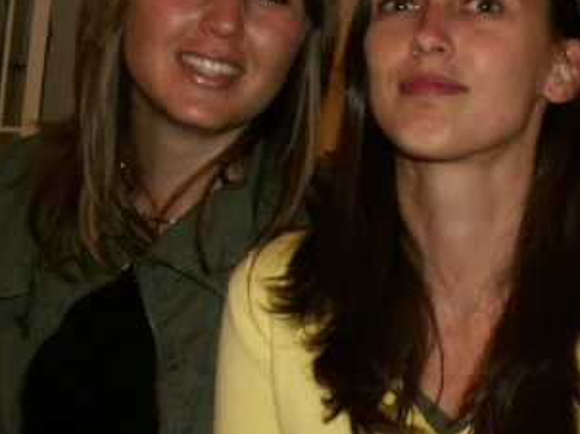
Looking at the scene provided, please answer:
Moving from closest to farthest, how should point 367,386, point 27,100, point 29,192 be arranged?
point 367,386
point 29,192
point 27,100

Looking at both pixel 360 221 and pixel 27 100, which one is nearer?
pixel 360 221

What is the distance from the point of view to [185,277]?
4.59ft

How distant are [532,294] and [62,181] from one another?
0.56 m

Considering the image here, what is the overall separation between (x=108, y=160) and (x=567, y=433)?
0.63 metres

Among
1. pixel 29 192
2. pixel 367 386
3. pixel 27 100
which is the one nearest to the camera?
pixel 367 386

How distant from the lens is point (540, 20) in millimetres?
1374

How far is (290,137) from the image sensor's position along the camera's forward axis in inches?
59.8

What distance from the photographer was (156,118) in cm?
152

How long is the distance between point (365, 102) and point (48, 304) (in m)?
0.43

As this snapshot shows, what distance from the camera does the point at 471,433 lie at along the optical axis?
1257 millimetres

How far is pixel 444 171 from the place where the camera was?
1369 mm

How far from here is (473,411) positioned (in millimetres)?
1278

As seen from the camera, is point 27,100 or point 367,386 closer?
point 367,386

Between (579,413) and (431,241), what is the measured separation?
0.27 m

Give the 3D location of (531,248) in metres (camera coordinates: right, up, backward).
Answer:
(0.26, -0.03, -1.36)

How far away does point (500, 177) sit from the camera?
1.38m

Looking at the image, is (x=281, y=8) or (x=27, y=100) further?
(x=27, y=100)

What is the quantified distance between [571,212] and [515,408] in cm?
26

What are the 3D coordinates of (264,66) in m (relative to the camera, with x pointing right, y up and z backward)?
(-0.03, 0.17, -1.46)

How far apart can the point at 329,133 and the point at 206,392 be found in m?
2.03

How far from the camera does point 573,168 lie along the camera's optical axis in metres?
1.42

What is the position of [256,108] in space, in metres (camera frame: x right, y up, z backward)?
(-0.04, 0.12, -1.47)
